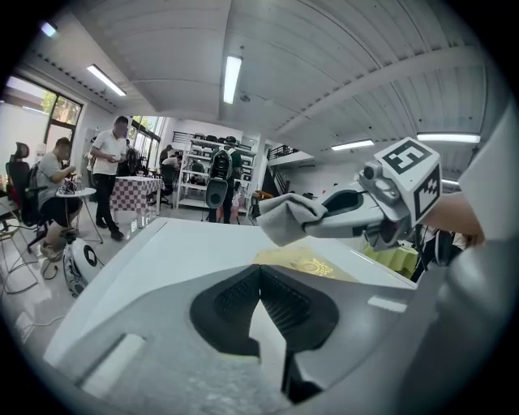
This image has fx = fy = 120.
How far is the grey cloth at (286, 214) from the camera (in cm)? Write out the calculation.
True span: about 6.9 cm
Endpoints: (268, 235), (302, 197)
Span in the image = sqrt((302 - 268)^2 + (235 - 197)^2) = 51 px
Depth = focal length * true span / span in the image = 120 * 6.9 / 51 = 16.2 cm
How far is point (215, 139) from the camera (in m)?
3.162
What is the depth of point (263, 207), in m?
0.170
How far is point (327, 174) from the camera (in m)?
5.092
